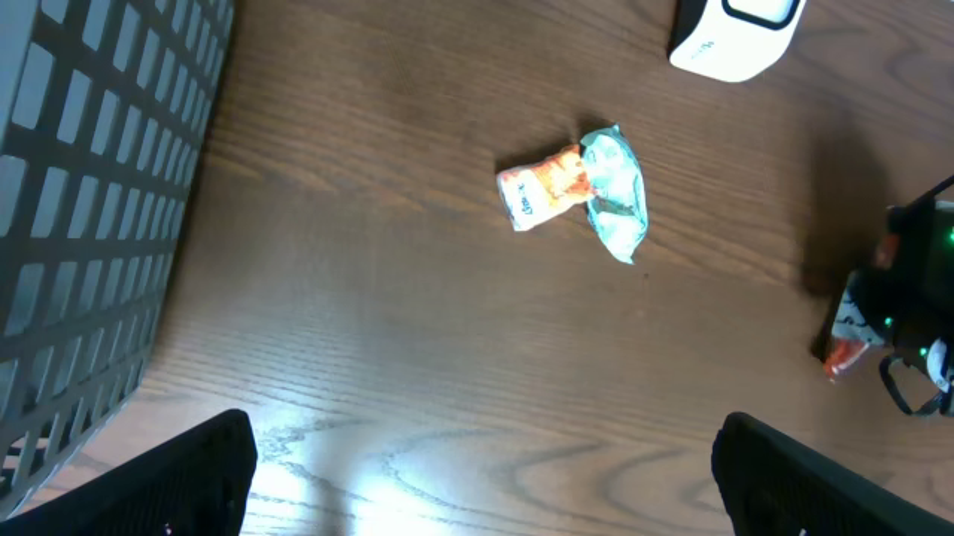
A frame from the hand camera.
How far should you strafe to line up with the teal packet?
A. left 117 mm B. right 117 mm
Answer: B
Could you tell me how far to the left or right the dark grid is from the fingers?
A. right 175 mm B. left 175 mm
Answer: B
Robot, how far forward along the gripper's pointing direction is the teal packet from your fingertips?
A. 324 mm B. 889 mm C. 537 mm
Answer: A
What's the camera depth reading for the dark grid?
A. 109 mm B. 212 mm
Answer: B
